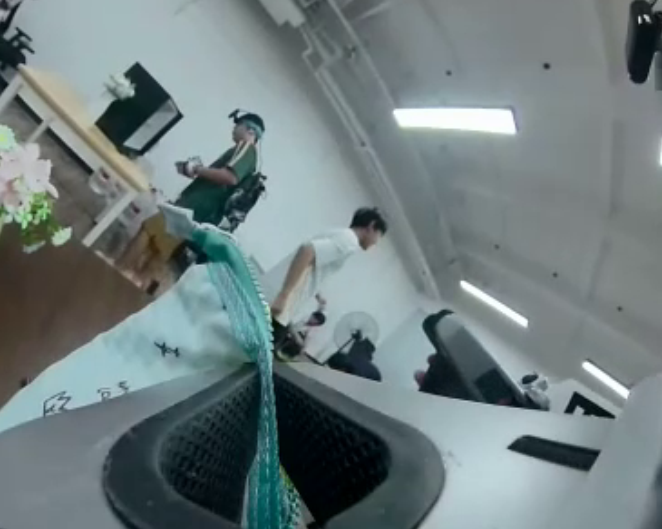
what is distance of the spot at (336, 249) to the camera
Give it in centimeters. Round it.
147 centimeters
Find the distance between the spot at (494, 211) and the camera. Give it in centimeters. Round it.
402 centimeters
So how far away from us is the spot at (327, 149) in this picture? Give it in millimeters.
3664 millimeters
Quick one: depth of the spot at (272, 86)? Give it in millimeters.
2901 millimeters
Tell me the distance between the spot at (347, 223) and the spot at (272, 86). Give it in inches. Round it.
92 inches
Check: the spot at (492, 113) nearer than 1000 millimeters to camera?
no
